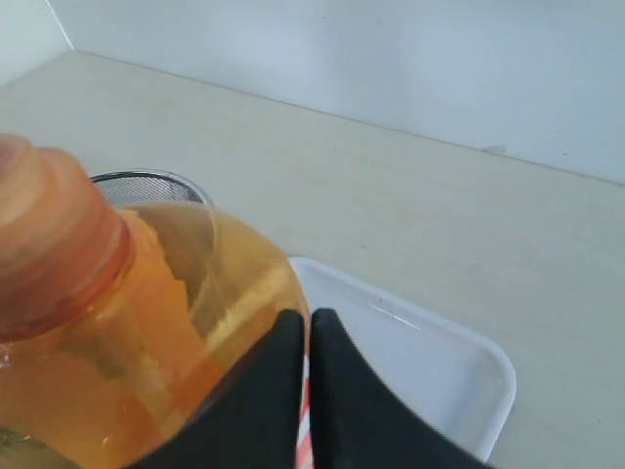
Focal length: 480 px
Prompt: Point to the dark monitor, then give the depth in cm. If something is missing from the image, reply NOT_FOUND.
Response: NOT_FOUND

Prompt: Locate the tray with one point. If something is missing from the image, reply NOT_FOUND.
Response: column 431, row 361

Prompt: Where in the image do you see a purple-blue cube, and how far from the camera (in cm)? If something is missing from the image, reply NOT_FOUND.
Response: NOT_FOUND

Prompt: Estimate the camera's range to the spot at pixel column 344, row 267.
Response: about 37.9 centimetres

